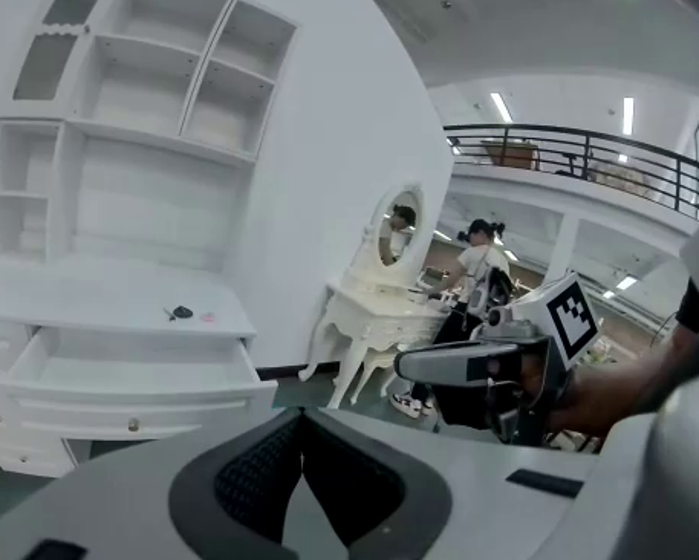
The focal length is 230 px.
### Length of the straight line joining pixel (136, 357) and pixel (297, 302)? I need it in centimeters.
100.9 centimeters

### Where along the depth axis is pixel (260, 400), counting from the camera? I need it in centimeters.
44.8 centimeters

### Does pixel (136, 357) lie farther from the camera than pixel (248, 282)? Yes or no?
No

### Give me the range from the camera to pixel (274, 390). I need it in centimeters.
46.6 centimeters

